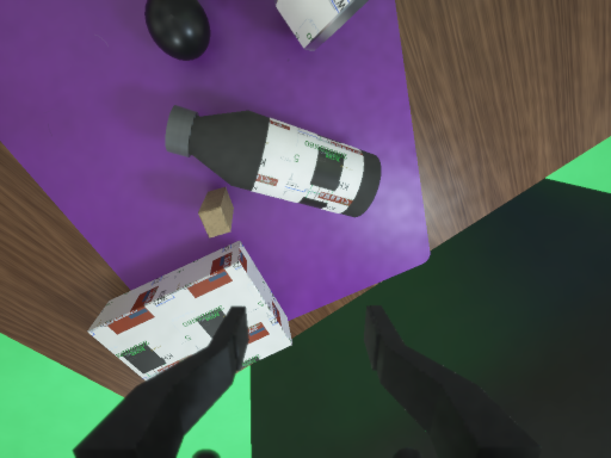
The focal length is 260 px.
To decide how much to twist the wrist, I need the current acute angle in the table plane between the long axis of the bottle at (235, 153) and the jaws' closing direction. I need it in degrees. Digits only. 19
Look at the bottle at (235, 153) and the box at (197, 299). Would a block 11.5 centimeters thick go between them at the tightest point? No
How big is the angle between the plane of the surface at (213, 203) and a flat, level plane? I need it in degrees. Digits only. 89
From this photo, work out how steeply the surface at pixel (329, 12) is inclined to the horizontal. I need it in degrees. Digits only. 50
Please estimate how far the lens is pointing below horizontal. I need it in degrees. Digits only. 63
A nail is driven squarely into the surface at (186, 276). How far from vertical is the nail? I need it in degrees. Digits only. 90
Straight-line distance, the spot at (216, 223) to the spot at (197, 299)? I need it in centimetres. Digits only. 7.6
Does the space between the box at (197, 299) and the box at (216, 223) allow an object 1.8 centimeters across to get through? Yes
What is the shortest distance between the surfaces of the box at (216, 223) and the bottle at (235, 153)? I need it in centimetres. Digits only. 1.0
